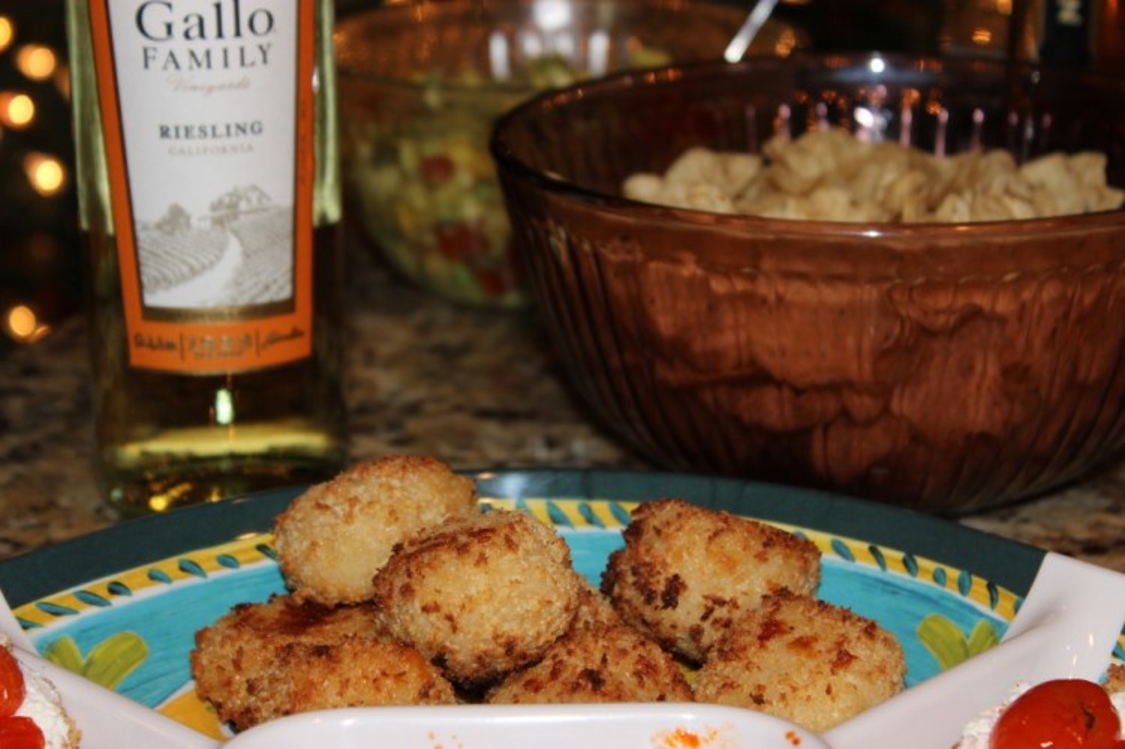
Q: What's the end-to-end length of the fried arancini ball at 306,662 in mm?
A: 57 mm.
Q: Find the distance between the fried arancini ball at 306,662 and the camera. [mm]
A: 544 mm.
